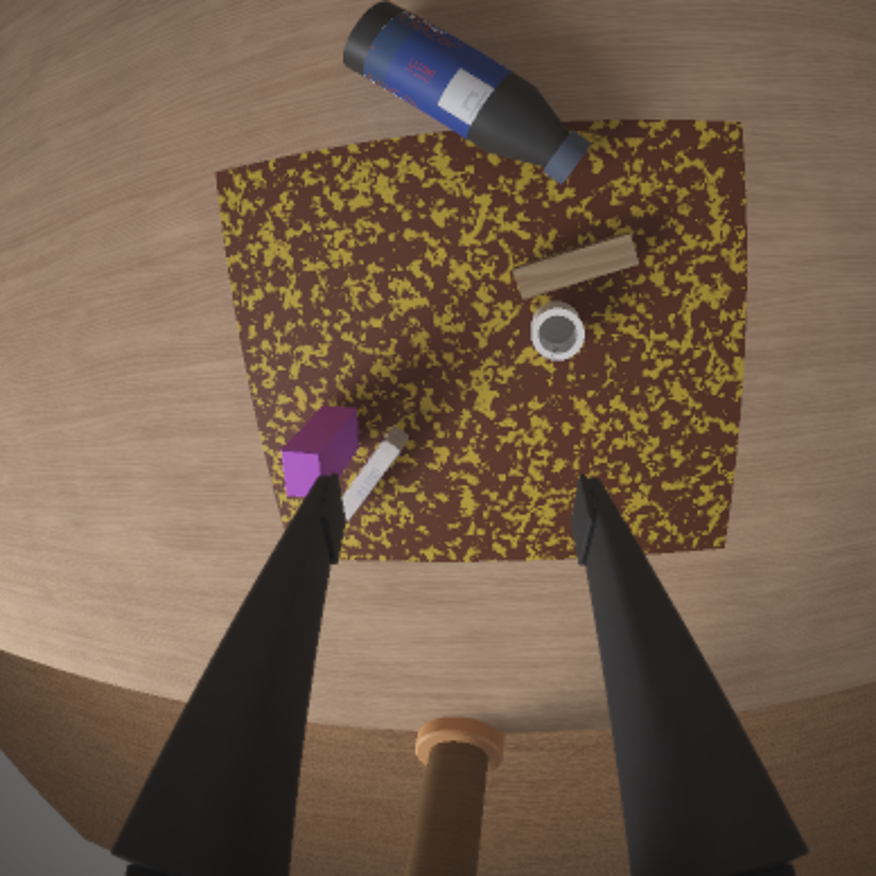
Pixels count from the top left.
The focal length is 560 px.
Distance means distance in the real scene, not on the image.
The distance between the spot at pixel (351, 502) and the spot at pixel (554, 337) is 0.179 m.
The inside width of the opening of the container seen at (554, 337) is 0.023 m.
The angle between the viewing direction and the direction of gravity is 26 degrees.
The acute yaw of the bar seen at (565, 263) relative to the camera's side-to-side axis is 21 degrees.
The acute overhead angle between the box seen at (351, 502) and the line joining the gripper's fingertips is 55 degrees.
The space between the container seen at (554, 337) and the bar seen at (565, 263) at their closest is 0.009 m.
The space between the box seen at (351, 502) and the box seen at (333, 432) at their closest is 0.010 m.
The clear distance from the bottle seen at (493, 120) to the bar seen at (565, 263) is 0.039 m.
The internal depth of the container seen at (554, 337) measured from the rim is 0.023 m.
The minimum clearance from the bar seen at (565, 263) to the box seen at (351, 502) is 0.125 m.
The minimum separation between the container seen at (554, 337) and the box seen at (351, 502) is 0.111 m.
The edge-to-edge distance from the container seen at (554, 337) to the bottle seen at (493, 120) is 0.072 m.
